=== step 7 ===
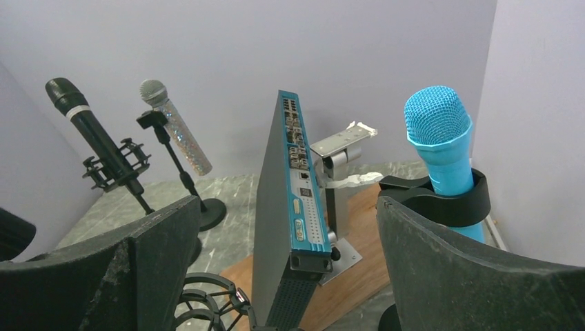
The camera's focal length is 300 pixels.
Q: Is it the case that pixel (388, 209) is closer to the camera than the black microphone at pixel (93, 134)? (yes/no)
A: Yes.
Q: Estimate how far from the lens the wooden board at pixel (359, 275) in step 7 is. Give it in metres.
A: 0.567 metres.
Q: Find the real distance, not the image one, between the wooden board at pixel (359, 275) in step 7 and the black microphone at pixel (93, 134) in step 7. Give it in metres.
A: 0.528 metres.
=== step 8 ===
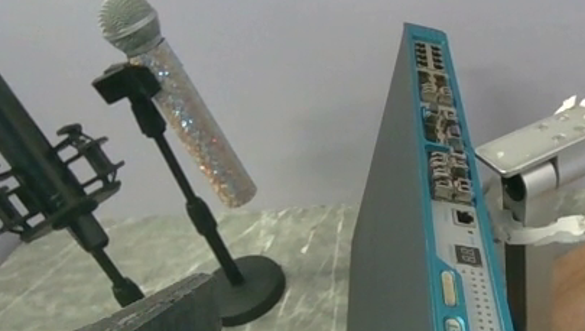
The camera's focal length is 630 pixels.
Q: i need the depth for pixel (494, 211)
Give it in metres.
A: 0.442 metres.
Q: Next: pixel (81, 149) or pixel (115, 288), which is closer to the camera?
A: Pixel (81, 149).
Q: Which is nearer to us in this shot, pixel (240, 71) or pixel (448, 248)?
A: Pixel (448, 248).
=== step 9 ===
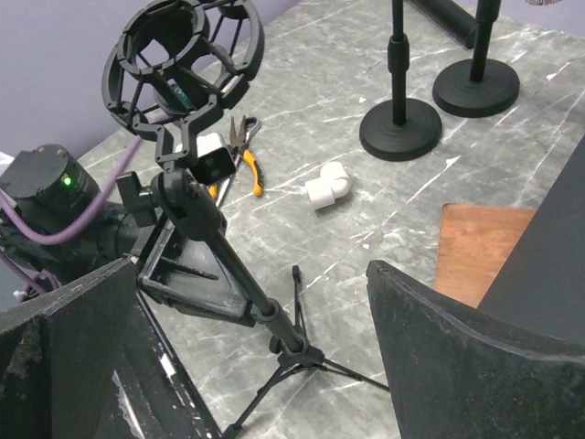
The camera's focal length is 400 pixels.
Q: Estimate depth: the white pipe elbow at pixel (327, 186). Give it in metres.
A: 0.506 metres.
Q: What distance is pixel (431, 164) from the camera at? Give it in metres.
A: 0.528 metres.
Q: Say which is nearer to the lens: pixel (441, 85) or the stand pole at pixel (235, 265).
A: The stand pole at pixel (235, 265).
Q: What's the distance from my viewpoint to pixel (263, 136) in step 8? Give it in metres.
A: 0.874 metres.
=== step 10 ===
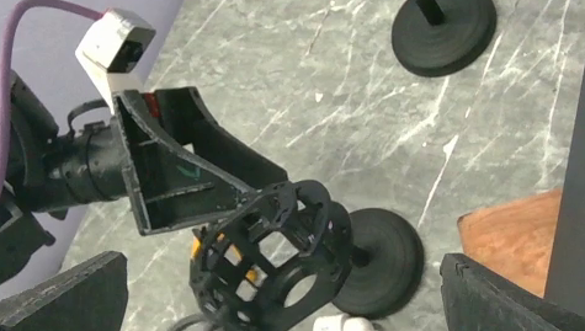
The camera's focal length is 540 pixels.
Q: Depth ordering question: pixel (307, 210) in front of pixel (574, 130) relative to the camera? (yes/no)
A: Yes.
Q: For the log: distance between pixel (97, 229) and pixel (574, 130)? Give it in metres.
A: 0.641 metres.
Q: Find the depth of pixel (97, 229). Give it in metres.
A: 0.789 metres.
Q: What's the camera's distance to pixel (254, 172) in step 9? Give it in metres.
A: 0.572 metres.
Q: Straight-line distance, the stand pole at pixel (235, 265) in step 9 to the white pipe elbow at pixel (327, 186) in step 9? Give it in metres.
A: 0.289 metres.
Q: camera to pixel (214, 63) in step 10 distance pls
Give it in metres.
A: 0.761 metres.
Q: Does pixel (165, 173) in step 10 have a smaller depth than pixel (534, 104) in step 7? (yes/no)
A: Yes.
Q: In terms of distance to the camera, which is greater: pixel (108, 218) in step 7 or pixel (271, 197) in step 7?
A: Pixel (108, 218) in step 7.
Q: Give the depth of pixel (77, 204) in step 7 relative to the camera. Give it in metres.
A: 0.965 metres.
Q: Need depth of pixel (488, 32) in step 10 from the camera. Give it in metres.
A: 0.532 metres.
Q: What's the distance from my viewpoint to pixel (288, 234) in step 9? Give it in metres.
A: 0.518 metres.
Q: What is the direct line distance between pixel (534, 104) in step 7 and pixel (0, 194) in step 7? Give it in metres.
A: 1.194 metres.
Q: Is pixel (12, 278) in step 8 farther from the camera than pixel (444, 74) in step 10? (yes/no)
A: Yes.
